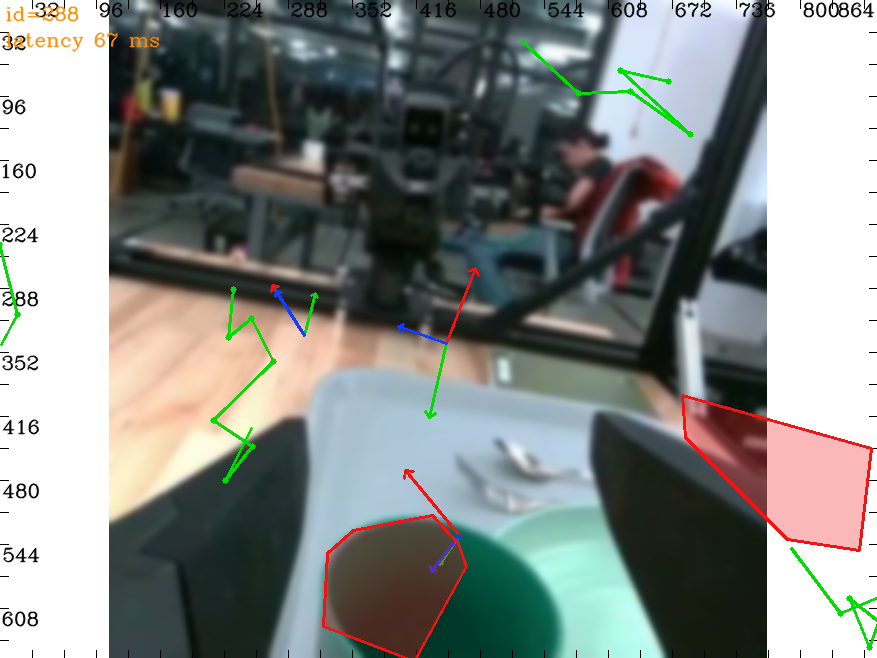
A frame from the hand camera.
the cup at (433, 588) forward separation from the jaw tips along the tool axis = 87 mm
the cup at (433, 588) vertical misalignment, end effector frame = 116 mm down
